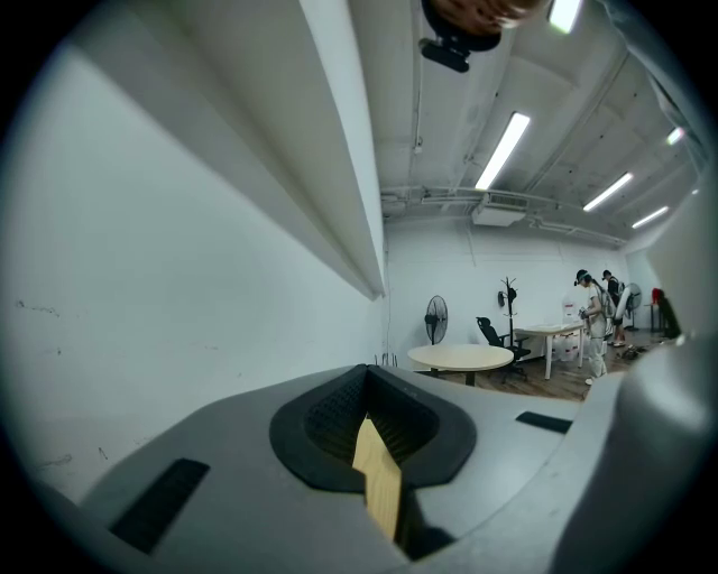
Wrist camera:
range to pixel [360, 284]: 1.41 m.
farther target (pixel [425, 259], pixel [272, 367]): Pixel [425, 259].
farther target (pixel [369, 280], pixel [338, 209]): Pixel [369, 280].
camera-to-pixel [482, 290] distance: 2.87 m.
